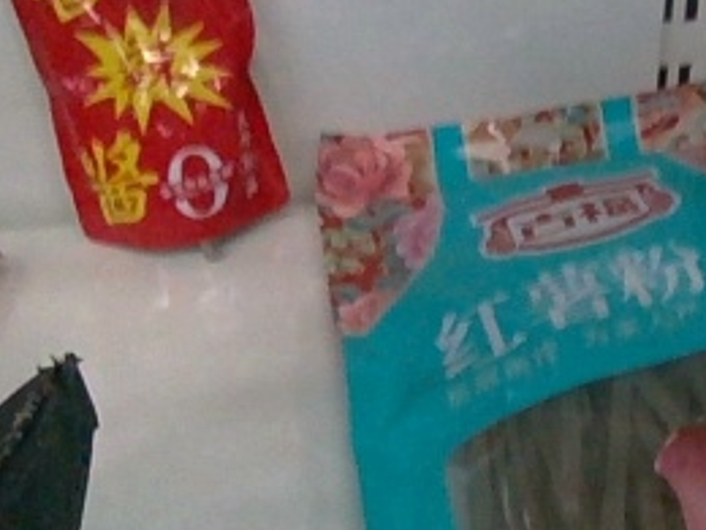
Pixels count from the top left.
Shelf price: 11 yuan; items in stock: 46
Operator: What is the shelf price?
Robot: The shelf price is 11 yuan.
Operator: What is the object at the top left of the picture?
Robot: A red packet with yellow markings.
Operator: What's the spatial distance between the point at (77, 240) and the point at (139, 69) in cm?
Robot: 9.0 centimetres
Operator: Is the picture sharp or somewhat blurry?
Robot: Somewhat blurry and grainy.
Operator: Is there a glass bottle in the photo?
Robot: No, there isn't.
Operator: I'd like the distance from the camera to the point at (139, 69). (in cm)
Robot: 45.4 centimetres
